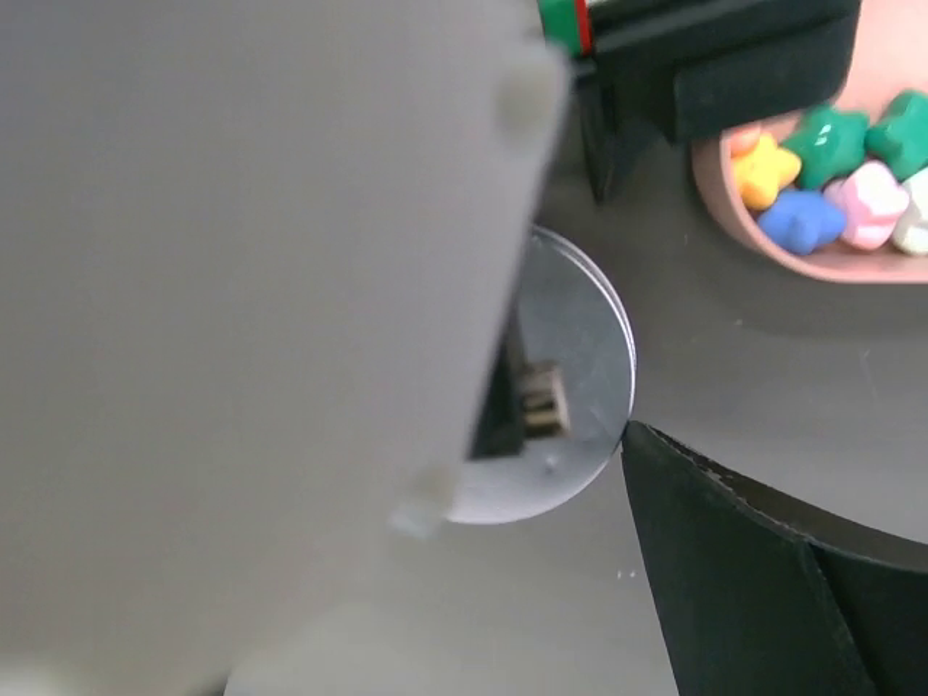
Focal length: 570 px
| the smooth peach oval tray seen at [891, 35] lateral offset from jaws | 13 centimetres right |
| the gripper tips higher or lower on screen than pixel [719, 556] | higher |
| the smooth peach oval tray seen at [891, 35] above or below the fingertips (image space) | above |
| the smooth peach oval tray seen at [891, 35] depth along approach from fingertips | 9 centimetres |
